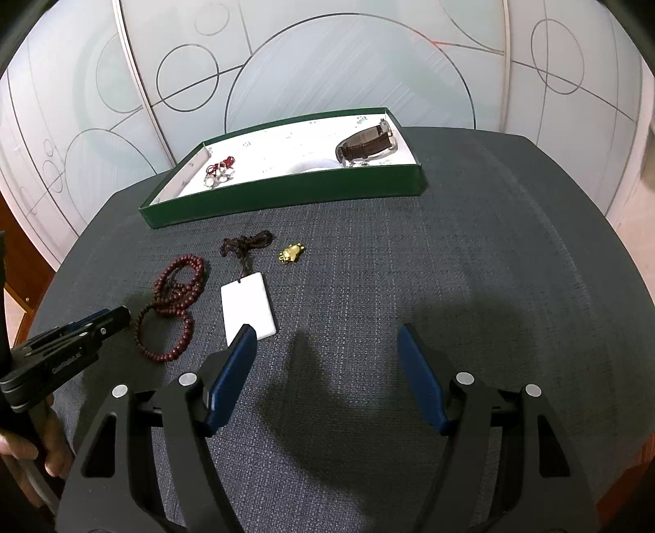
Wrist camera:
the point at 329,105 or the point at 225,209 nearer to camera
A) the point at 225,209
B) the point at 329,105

A

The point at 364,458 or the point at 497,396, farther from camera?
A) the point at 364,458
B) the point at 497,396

A

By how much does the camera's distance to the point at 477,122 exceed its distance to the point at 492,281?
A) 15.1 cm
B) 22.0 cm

B

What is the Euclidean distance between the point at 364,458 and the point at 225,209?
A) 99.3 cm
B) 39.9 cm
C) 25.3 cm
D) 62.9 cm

C

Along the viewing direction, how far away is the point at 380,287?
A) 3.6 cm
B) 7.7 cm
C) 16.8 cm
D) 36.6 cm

C

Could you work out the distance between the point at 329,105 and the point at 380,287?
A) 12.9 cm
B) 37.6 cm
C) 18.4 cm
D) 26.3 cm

B

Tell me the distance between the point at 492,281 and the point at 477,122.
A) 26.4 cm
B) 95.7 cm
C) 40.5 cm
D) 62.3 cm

C

